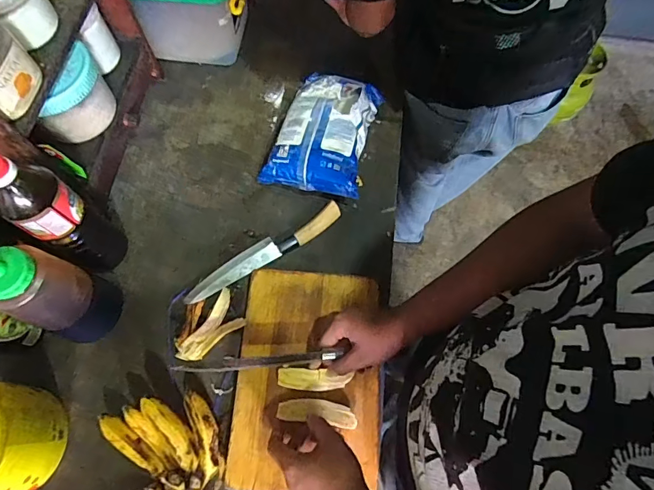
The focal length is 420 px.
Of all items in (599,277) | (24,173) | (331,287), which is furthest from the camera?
(331,287)

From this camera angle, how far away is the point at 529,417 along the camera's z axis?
0.29 metres

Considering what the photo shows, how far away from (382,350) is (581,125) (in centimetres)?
178.3

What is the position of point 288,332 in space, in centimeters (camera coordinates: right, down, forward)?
(-5.9, 13.0, 62.9)

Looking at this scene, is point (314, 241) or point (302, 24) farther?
point (302, 24)

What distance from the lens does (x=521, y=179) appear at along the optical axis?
5.633 ft

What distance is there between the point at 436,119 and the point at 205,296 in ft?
1.70

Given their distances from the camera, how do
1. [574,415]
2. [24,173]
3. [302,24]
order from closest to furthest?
[574,415]
[24,173]
[302,24]

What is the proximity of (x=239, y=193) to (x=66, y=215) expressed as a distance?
27.5 cm

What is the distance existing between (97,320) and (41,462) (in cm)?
19.0

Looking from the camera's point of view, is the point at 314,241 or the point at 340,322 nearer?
the point at 340,322

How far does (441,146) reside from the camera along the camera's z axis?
2.800 feet

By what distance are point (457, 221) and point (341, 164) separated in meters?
1.06

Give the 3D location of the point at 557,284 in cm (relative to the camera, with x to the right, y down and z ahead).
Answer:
(18.9, 3.2, 35.4)

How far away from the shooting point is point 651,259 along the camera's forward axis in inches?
9.81

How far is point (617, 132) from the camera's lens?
6.135 feet

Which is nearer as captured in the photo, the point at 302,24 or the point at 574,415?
the point at 574,415

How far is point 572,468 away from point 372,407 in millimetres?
372

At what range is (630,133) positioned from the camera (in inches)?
74.28

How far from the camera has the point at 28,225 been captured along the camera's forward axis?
0.50 meters

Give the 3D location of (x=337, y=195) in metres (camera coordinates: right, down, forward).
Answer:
(0.017, -0.084, 0.706)

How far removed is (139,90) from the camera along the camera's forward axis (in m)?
0.72

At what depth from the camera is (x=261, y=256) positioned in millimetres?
669
